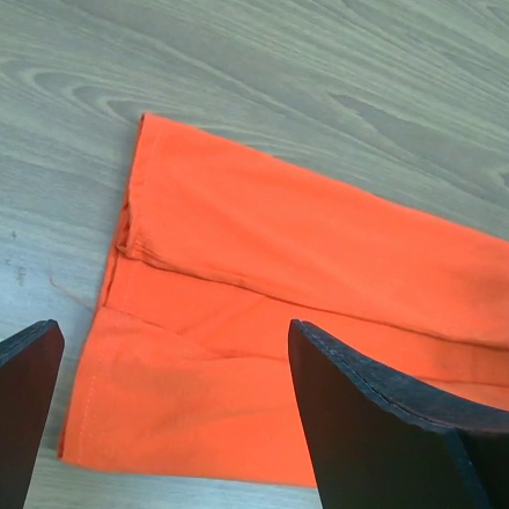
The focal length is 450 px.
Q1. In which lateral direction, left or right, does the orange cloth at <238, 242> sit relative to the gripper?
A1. Right.

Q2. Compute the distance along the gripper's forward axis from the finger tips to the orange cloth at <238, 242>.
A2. 5.6in.

